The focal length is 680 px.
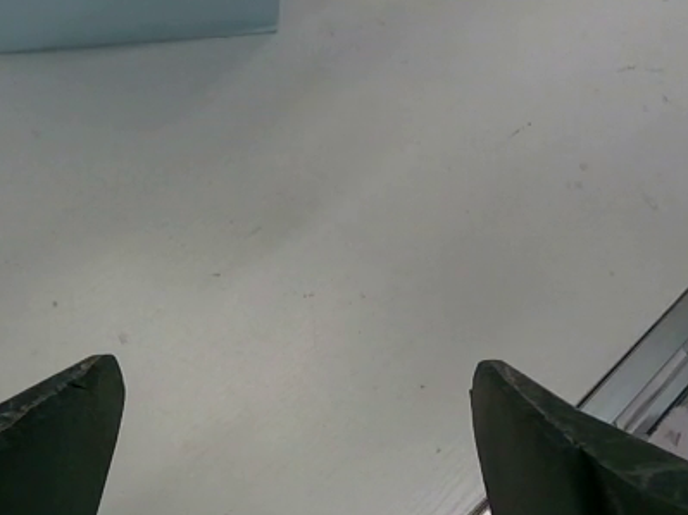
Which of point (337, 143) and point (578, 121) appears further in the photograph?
point (578, 121)

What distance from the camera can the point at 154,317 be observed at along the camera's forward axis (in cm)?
38.8

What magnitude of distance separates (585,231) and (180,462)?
29.8 cm

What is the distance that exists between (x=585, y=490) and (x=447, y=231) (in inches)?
14.26

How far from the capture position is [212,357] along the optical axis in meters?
0.384

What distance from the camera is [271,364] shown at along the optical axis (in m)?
0.388

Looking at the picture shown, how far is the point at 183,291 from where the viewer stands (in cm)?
39.7

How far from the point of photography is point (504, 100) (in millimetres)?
495

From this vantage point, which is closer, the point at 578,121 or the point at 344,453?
the point at 344,453

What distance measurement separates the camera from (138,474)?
0.351 meters

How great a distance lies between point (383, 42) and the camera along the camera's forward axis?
0.501 metres

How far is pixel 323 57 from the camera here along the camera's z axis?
1.597 feet

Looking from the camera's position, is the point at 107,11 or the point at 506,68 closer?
the point at 107,11

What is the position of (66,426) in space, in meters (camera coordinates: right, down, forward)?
(-0.049, 0.030, 0.116)

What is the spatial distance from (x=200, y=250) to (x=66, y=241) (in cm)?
8.0

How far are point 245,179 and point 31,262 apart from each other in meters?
0.139

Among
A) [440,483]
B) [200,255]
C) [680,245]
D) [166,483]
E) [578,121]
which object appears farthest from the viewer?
[578,121]

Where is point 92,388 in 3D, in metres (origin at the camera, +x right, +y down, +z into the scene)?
(-0.049, 0.025, 0.128)

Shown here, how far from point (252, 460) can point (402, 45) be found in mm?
313

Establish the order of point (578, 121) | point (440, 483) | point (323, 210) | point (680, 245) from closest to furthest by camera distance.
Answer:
point (440, 483), point (323, 210), point (680, 245), point (578, 121)

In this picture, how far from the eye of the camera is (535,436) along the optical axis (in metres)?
0.105

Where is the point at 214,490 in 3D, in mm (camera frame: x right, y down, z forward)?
(-69, 125, 354)

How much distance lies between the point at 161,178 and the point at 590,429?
0.369 metres
